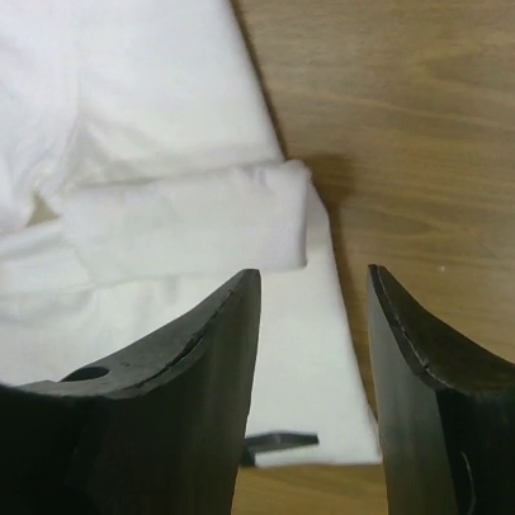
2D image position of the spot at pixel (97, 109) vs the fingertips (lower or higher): Higher.
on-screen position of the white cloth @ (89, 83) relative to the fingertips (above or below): Above.
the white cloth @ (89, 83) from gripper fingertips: 0.163 m.
